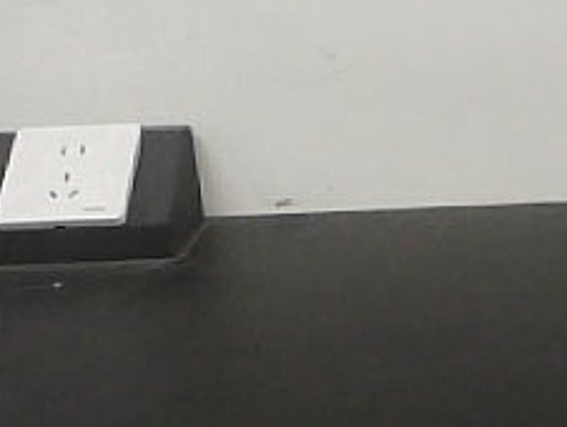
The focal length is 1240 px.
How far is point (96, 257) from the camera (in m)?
0.807
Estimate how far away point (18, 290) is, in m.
0.761
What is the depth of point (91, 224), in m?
0.806
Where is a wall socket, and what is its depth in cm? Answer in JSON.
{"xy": [71, 179], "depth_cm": 83.2}
